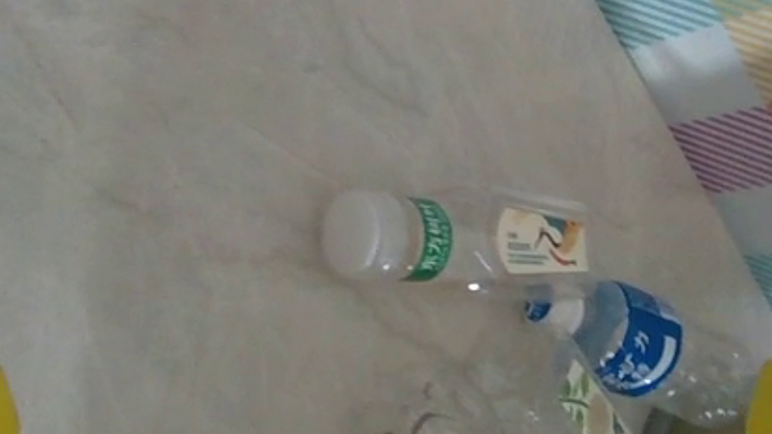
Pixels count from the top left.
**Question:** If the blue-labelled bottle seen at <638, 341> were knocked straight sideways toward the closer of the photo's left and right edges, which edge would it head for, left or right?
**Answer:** Right

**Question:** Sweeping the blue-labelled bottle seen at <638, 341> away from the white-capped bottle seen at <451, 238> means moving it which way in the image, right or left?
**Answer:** Right

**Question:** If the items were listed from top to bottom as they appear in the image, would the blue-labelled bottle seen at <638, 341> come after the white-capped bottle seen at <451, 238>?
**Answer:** Yes

